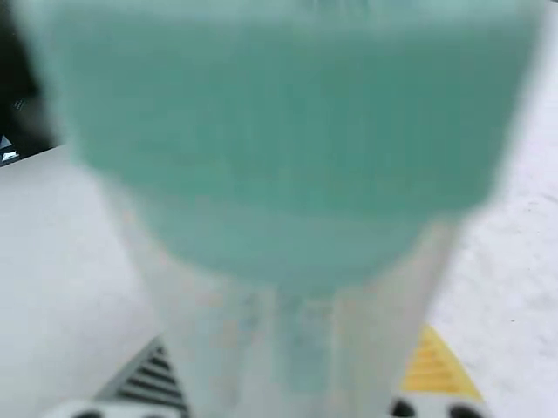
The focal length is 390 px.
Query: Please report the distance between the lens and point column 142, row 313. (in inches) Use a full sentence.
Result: Seen from the camera, point column 142, row 313 lies at a depth of 10 inches.
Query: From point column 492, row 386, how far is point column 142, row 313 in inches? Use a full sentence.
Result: The distance of point column 492, row 386 from point column 142, row 313 is about 8 inches.
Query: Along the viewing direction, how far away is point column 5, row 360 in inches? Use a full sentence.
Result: In camera coordinates, point column 5, row 360 has a depth of 10 inches.
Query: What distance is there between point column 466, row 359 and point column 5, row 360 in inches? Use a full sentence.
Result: As the crow flies, point column 466, row 359 to point column 5, row 360 is 11 inches.
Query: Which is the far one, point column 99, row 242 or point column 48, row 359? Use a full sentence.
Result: Measured from the camera, the farther of point column 99, row 242 and point column 48, row 359 is point column 99, row 242.
